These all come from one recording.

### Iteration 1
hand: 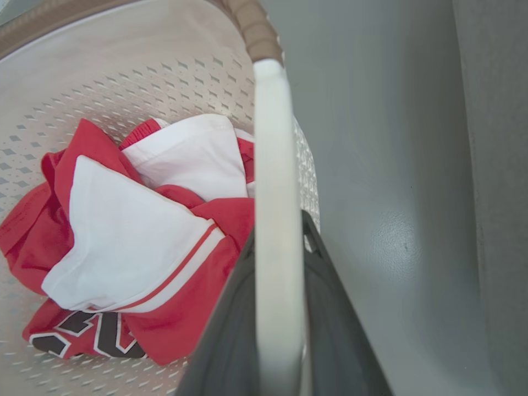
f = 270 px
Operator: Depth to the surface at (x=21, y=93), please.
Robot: Its depth is about 18 cm.

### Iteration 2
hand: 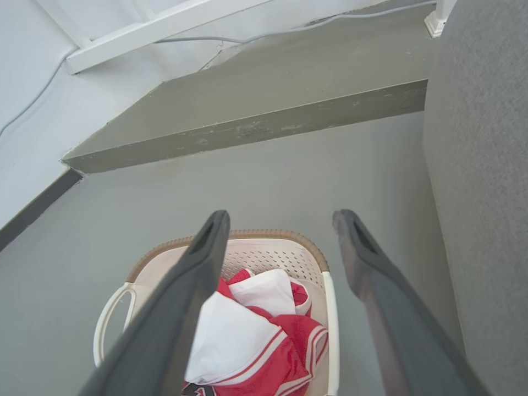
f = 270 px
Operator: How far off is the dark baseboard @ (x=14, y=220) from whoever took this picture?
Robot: The dark baseboard @ (x=14, y=220) sits about 80 cm away.
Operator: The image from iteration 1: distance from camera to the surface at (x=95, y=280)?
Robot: Somewhere near 20 cm.
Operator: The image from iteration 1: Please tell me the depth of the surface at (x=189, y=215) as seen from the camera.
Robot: Its depth is about 19 cm.
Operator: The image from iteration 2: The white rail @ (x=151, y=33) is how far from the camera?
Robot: Around 59 cm.
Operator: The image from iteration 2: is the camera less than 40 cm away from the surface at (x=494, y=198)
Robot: yes
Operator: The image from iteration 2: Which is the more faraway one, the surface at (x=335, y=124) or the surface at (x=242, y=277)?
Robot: The more distant is the surface at (x=335, y=124).
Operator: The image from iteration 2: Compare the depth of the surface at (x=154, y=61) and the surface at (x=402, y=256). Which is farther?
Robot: The surface at (x=154, y=61).
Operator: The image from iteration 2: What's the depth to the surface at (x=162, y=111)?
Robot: The camera is 74 cm from the surface at (x=162, y=111).
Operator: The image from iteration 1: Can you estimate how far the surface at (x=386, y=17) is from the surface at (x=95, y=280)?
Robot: The distance is about 31 cm.
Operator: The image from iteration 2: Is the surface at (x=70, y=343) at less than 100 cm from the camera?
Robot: yes
